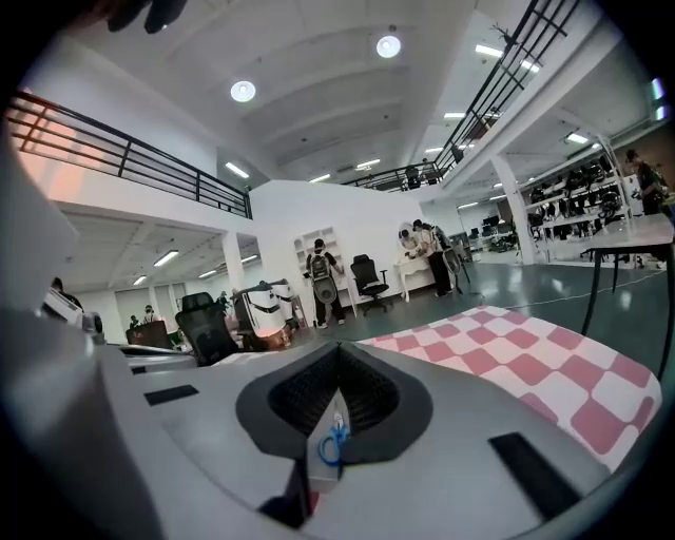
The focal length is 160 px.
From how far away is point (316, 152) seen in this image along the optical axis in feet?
18.57

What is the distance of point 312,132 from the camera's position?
464.6 cm

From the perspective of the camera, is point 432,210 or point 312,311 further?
point 432,210

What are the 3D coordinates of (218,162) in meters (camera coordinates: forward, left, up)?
(4.039, 4.010, 3.379)

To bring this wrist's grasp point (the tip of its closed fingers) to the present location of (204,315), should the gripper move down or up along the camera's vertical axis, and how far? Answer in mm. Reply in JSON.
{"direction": "down", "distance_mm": 479}

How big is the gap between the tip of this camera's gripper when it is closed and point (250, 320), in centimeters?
271.6

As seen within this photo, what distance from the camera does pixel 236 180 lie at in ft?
17.26

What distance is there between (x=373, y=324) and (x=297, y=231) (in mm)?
2474

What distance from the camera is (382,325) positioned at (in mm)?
2178

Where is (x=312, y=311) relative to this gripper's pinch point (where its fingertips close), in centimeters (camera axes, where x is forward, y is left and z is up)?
(288.7, 50.3, -87.0)

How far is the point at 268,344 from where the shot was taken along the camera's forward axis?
224.9 cm

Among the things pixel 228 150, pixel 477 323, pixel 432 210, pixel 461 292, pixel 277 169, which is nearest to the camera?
pixel 477 323

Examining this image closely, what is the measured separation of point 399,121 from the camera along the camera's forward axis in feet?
14.82

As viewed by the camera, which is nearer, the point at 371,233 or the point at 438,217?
the point at 371,233

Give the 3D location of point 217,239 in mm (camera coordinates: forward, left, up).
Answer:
(3504, 3116, 621)

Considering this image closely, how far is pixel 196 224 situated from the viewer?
2156mm

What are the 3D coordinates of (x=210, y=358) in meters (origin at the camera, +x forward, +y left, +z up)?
(1.203, 1.289, -0.943)

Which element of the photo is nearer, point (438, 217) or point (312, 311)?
point (312, 311)

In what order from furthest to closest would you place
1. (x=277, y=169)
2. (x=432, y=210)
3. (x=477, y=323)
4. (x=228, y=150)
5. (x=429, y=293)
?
1. (x=277, y=169)
2. (x=432, y=210)
3. (x=228, y=150)
4. (x=429, y=293)
5. (x=477, y=323)

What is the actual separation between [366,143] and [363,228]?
190.46 inches

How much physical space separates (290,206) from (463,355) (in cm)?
384.0

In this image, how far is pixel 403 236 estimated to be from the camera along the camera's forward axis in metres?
3.10

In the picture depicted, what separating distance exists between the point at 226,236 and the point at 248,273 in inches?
119.96

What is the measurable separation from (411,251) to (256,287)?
9.596 feet

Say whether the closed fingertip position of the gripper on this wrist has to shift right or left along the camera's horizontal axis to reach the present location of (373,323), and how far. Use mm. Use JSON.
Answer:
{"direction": "right", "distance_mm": 543}

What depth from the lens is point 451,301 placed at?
2135 mm

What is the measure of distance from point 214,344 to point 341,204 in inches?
126.48
